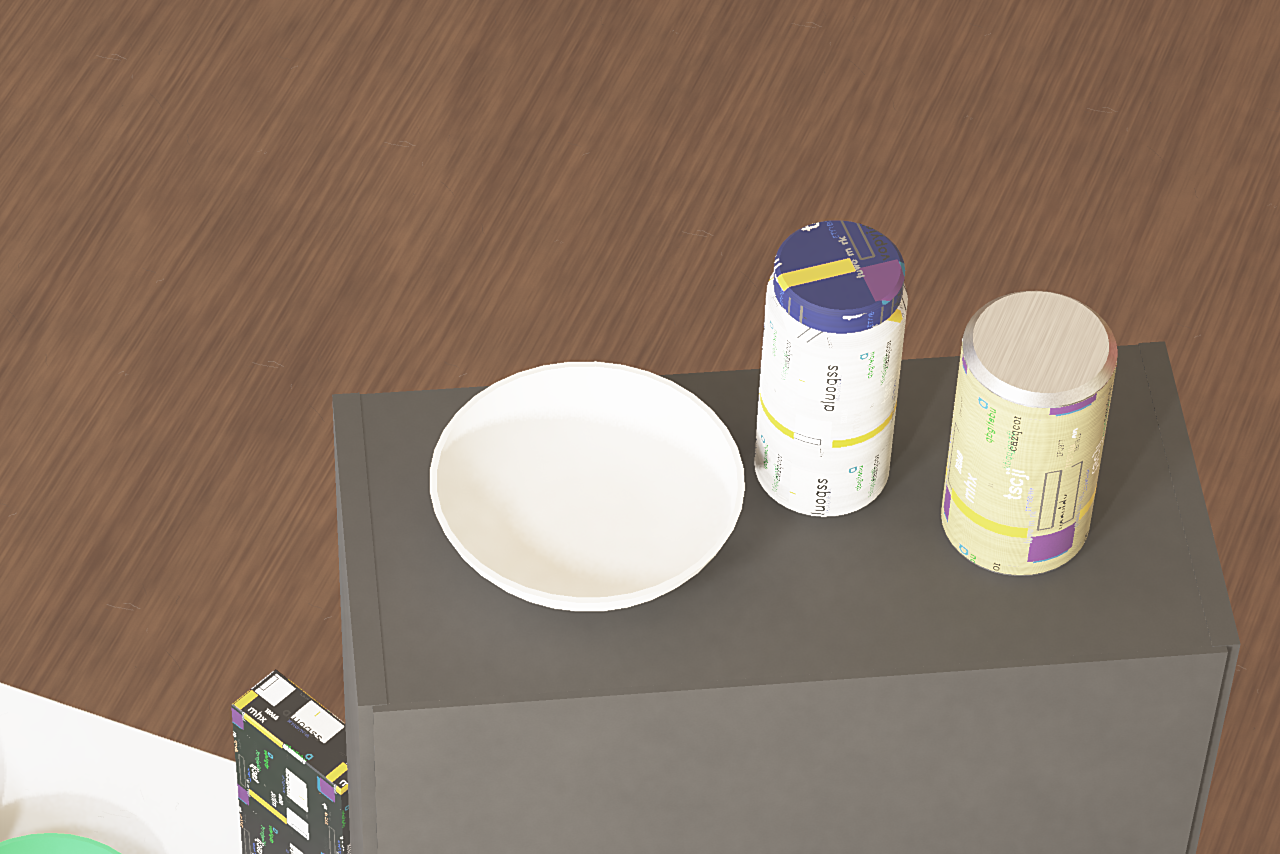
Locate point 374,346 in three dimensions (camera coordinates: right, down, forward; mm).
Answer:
(-225, -68, 3701)

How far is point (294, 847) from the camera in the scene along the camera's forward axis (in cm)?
246.0

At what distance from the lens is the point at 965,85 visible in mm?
3925

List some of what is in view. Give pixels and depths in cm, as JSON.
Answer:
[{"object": "can", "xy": [1027, 432], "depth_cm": 184.9}, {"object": "bowl", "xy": [586, 485], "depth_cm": 194.9}]

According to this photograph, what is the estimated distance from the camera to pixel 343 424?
1.973m

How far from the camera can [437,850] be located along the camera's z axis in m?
1.951

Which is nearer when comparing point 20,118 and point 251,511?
point 251,511

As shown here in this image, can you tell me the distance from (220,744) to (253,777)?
38.90 inches

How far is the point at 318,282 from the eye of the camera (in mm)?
3747

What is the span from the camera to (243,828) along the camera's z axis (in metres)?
2.496

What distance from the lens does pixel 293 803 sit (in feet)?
7.962

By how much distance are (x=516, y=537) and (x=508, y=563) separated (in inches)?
0.69

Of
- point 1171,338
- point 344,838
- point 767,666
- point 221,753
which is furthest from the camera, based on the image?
point 1171,338

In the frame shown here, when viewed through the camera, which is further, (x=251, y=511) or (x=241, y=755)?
(x=251, y=511)

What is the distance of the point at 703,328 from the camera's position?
12.220 feet

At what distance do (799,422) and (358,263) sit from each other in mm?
1899

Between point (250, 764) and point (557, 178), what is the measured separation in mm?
1463

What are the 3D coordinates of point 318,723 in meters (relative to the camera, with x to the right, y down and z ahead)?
(-0.177, 0.163, 2.402)
